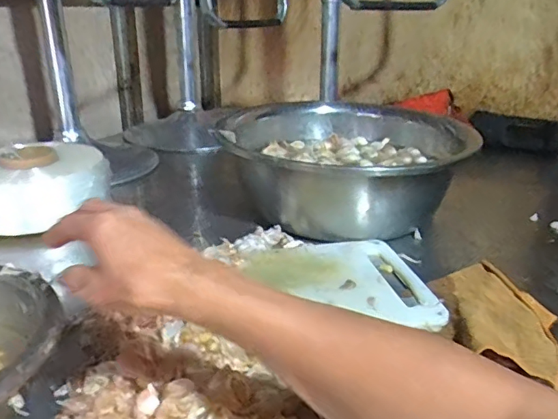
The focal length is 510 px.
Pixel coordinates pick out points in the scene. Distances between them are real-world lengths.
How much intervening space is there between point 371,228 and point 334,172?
155 mm

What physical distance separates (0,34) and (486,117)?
128.9 cm

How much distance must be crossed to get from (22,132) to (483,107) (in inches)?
49.22

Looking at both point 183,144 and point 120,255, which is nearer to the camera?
point 120,255

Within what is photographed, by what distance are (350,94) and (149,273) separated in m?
1.364

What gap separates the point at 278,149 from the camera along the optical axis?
103.6 cm

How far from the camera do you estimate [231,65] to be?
72.83 inches

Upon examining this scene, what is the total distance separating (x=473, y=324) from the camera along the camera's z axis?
607mm

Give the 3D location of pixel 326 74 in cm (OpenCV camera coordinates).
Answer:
(12.1, -34.5, 130.3)

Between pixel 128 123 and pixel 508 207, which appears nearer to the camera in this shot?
pixel 508 207

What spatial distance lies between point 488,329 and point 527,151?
0.983m

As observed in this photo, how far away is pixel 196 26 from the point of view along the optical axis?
5.930 feet

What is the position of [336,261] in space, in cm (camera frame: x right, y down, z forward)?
(8.8, 8.0, 78.1)

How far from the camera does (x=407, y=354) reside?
324 mm

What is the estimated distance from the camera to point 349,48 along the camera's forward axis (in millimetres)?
1587

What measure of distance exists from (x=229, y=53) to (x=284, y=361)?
1.631 meters

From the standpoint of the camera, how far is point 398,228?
2.858 ft

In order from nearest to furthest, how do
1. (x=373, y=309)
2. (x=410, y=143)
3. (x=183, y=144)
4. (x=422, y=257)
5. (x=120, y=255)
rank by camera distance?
(x=120, y=255), (x=373, y=309), (x=422, y=257), (x=410, y=143), (x=183, y=144)

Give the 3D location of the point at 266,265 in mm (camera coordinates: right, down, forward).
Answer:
(-19, 84, 762)

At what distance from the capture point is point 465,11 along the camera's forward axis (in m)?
1.339

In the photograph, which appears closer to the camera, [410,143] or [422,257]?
[422,257]

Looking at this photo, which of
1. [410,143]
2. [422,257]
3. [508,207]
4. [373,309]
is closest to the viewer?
[373,309]

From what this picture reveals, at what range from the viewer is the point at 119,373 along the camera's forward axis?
20.00 inches
